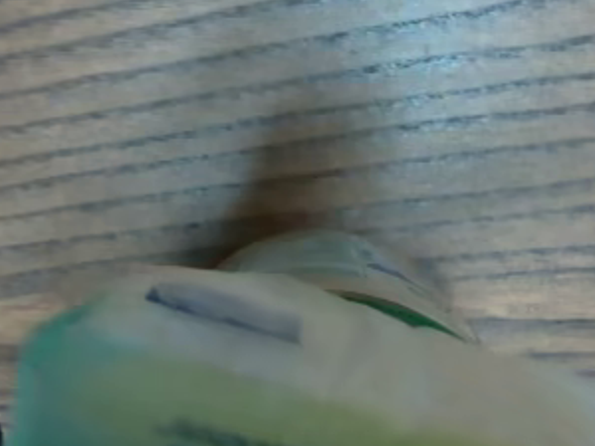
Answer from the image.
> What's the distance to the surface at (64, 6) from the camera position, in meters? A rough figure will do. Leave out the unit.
0.14
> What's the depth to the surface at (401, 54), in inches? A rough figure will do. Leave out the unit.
6
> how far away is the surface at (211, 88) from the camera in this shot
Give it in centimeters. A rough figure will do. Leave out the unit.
14
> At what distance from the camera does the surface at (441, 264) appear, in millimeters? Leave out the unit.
148
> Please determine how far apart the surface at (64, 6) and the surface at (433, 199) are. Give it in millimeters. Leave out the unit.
93
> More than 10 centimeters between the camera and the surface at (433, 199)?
yes
